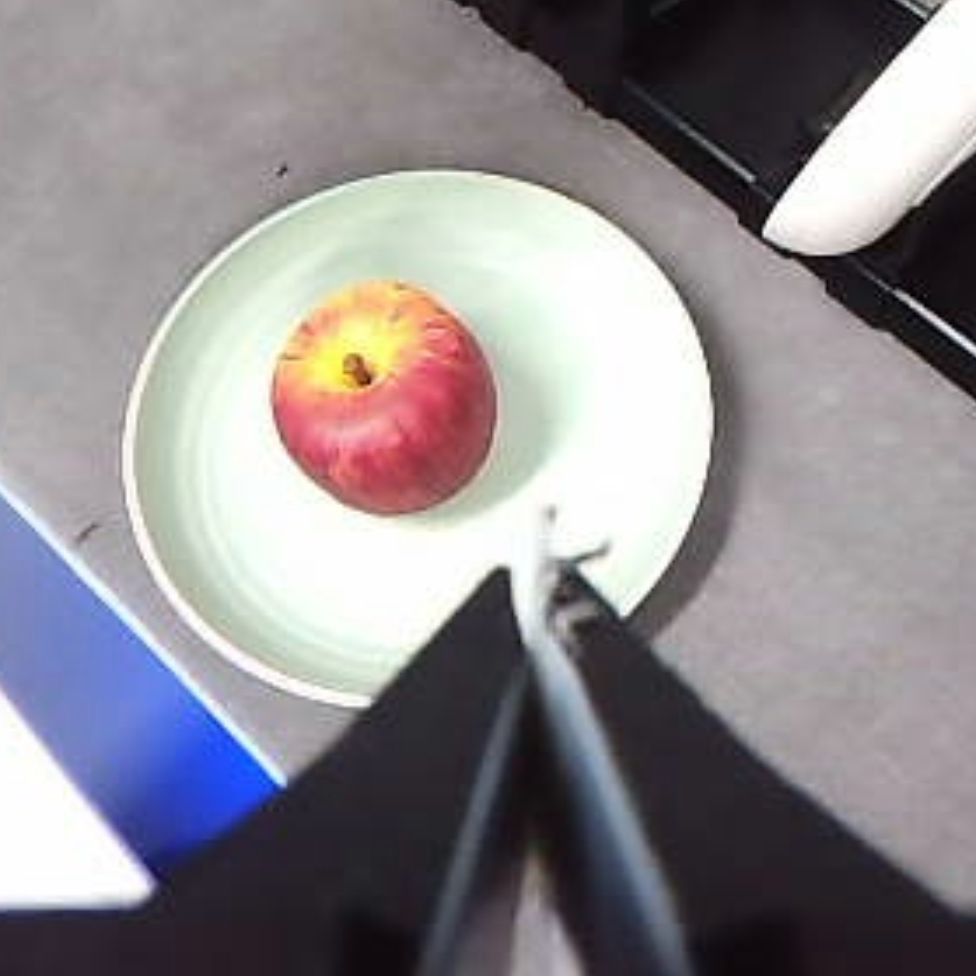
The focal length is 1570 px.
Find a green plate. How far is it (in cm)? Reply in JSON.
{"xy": [320, 596], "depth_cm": 51.9}
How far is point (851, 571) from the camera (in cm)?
52.2
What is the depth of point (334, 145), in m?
0.623
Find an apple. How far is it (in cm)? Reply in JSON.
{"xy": [383, 386], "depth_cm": 49.3}
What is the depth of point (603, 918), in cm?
9.4
